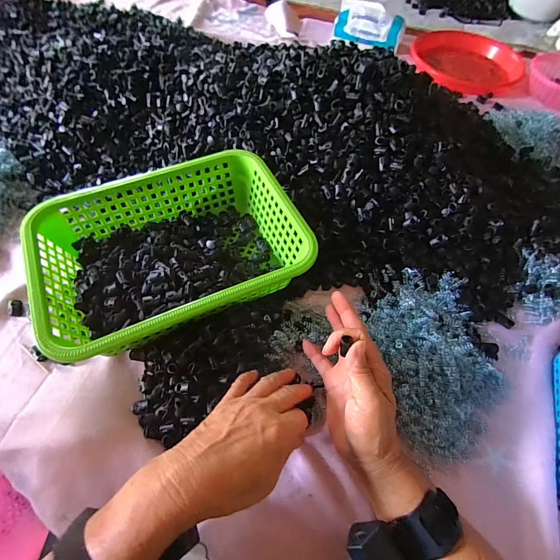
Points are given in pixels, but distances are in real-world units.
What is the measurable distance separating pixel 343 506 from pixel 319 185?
1.222 ft

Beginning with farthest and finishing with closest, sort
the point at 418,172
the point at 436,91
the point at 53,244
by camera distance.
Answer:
the point at 436,91 → the point at 418,172 → the point at 53,244

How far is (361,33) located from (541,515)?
95.3 cm

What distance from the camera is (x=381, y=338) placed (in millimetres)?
378

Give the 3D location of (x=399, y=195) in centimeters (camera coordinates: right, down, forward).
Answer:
(16.0, -11.1, 43.8)

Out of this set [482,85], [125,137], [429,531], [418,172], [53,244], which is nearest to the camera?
[429,531]

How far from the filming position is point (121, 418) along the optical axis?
0.33 m

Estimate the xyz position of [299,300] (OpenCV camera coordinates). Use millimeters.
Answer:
(27, 29, 429)

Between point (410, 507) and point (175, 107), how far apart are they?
1.903 ft

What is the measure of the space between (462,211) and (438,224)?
0.121 ft

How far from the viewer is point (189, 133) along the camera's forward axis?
1.614 feet

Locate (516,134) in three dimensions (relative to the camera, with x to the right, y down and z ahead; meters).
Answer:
(0.438, -0.265, 0.613)

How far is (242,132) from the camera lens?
47.2 cm

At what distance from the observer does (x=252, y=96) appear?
0.48 meters

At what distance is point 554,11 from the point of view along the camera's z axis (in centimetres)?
95.5

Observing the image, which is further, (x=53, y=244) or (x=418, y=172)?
(x=418, y=172)

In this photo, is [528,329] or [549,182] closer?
[528,329]

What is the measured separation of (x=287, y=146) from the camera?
454mm

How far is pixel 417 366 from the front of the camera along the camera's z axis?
35.6 cm

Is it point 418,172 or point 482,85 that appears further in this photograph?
point 482,85

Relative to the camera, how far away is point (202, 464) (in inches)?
8.76

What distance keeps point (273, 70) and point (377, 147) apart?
196mm

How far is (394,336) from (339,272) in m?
0.12
